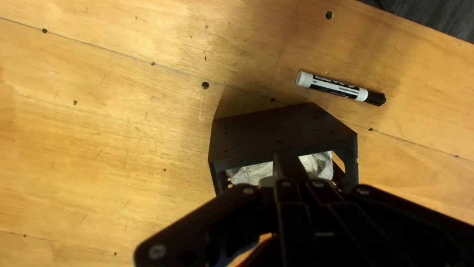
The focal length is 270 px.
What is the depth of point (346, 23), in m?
0.332
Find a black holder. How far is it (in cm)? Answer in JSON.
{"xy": [278, 129], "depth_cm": 28.4}
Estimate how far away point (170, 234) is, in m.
0.092
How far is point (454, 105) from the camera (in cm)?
37.4
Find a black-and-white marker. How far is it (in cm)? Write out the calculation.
Location: (340, 88)
Endpoints: (296, 77), (386, 100)
Apparent span = √((386 - 296)² + (100 - 77)²) = 93 px
True span ≈ 12.2 cm
Distance from the camera = focal length · true span / apparent span = 270 · 12.2 / 93 = 35.4 cm
